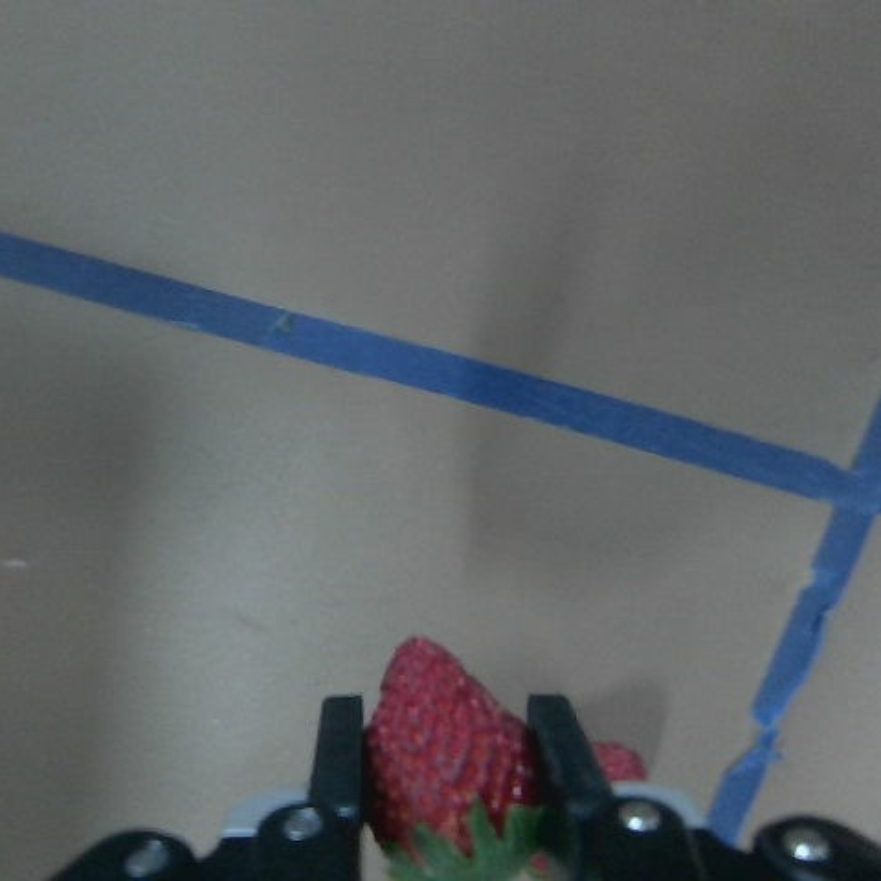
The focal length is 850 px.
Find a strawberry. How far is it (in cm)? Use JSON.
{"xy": [454, 812], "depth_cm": 12.9}
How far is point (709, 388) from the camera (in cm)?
19.2
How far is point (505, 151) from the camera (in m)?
0.183
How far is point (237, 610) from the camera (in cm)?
20.9
